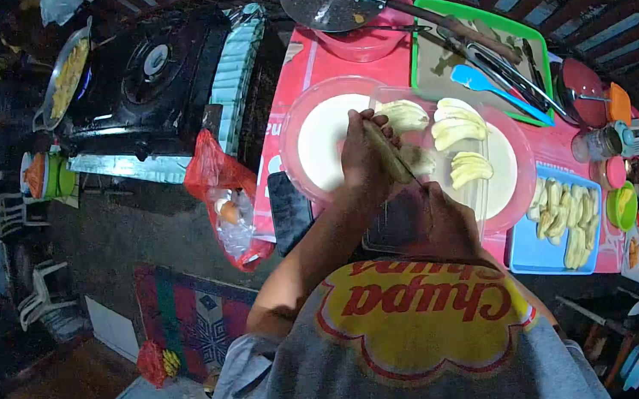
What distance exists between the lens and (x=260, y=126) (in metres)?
0.71

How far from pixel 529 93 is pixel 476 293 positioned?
19.97 inches

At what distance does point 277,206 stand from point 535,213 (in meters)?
0.54

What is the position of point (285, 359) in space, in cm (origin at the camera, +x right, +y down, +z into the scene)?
(-3.1, 12.4, 17.8)

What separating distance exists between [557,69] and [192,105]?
873 mm

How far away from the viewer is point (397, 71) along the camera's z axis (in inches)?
19.95

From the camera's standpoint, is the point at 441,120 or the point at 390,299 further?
the point at 441,120

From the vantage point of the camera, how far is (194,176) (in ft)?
1.85

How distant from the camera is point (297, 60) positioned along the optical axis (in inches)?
20.69

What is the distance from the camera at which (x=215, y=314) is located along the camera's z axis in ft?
4.51

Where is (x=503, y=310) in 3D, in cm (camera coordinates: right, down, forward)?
(16.1, 10.1, 17.7)

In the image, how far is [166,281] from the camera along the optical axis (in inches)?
57.03

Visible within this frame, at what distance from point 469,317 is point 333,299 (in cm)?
12.2

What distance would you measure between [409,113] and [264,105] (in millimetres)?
478

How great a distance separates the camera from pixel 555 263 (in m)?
0.42

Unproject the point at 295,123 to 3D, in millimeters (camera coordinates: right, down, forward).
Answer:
(-46, -138, 463)

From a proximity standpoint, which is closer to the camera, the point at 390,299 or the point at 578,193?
the point at 390,299

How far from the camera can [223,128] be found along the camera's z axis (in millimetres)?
564

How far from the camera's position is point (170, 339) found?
59.49 inches

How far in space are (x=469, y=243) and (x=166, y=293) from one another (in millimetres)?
1778
